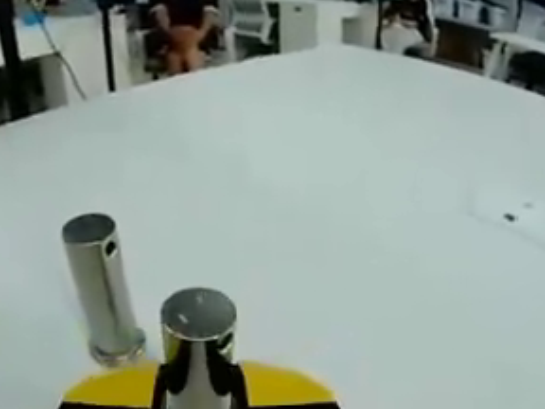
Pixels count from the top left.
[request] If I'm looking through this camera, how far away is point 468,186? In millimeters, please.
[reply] 308
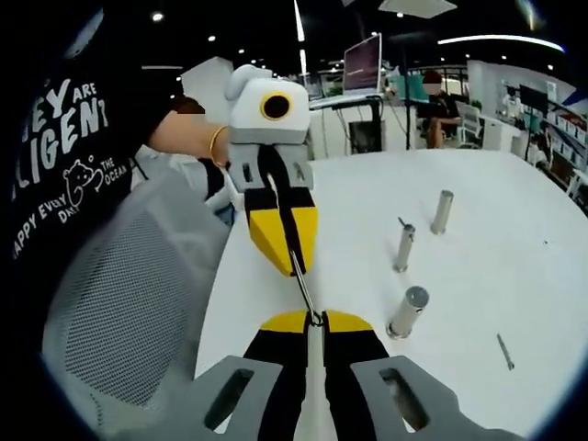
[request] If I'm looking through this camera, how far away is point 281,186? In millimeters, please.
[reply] 164
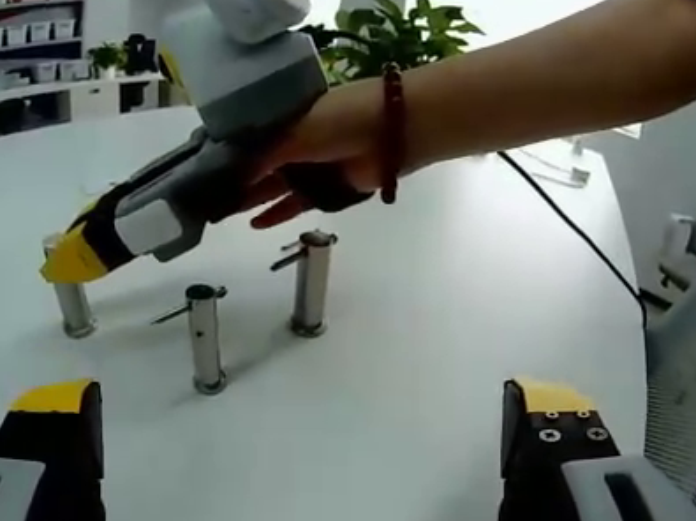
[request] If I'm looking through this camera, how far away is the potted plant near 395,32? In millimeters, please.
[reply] 765
